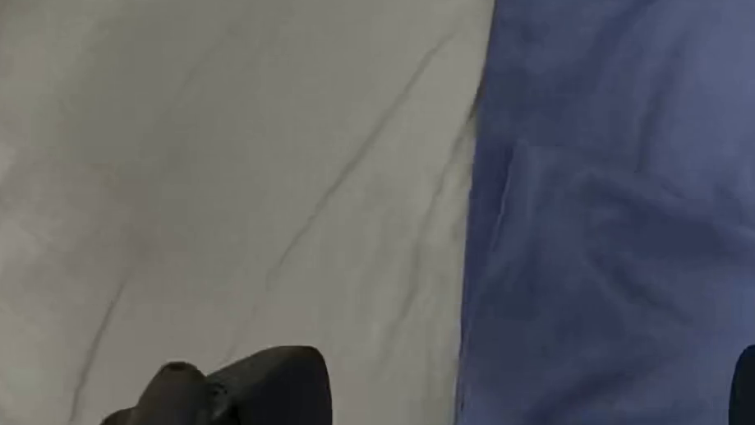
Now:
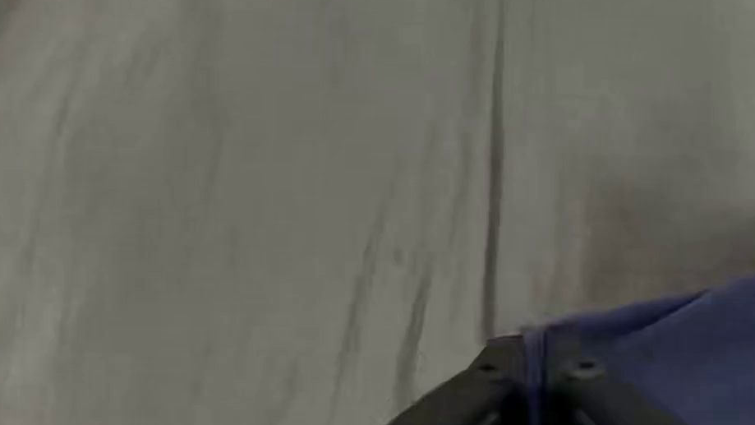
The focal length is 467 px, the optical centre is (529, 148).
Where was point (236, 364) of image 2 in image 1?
out of view
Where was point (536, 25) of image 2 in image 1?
out of view
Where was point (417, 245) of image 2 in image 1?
out of view
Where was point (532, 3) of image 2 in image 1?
out of view
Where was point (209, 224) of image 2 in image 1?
out of view
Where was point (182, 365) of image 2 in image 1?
out of view
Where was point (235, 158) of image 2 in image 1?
out of view
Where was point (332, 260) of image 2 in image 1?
out of view
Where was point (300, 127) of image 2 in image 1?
out of view
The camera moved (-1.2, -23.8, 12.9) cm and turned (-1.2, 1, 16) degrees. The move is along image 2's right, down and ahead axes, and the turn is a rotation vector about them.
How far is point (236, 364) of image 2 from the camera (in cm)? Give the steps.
In image 1: out of view, so can't triangulate
Depth: about 14.2 cm
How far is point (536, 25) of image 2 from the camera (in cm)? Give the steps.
In image 1: out of view, so can't triangulate
Depth: about 23.3 cm
